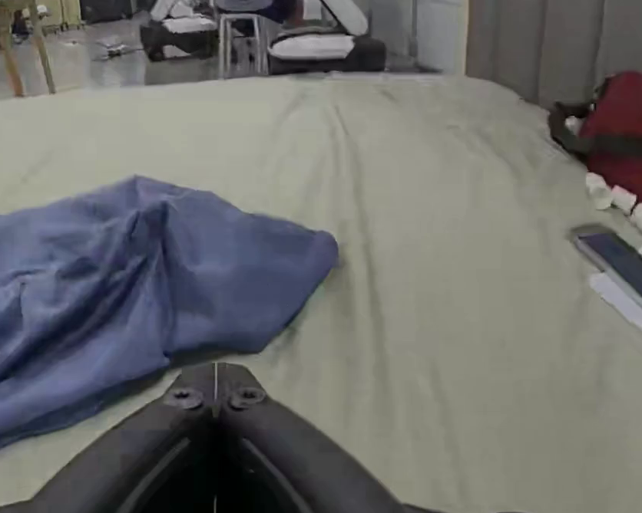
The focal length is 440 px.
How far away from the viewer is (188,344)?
0.281 meters

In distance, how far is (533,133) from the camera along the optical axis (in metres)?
0.716

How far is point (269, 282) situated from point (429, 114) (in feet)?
1.912

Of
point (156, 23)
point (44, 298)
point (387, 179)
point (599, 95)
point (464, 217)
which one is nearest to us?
point (44, 298)

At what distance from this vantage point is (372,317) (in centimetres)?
34.4

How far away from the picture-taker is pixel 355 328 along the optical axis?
33.1 centimetres

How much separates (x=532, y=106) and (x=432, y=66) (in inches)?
96.28

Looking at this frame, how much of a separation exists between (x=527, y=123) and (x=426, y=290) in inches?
22.18

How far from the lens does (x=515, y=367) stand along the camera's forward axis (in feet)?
1.008

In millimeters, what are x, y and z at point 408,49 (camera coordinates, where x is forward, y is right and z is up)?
(3219, 769, 1611)

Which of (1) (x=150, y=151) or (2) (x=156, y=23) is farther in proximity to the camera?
(2) (x=156, y=23)

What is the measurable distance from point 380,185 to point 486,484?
0.371 meters

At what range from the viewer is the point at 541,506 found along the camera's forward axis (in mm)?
218

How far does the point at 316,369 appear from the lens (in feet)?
0.970

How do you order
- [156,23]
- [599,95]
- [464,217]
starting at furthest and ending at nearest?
[156,23]
[599,95]
[464,217]

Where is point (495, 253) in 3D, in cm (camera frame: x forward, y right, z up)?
(42.3, 17.6, -0.2)

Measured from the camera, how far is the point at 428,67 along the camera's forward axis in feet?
10.081

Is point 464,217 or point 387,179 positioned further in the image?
point 387,179

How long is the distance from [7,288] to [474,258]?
399mm

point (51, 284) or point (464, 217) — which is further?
point (464, 217)

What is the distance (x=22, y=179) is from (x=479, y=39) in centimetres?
107.3

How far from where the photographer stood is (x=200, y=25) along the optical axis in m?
3.168

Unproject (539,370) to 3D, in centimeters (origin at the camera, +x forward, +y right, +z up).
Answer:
(30.5, 16.7, -8.9)
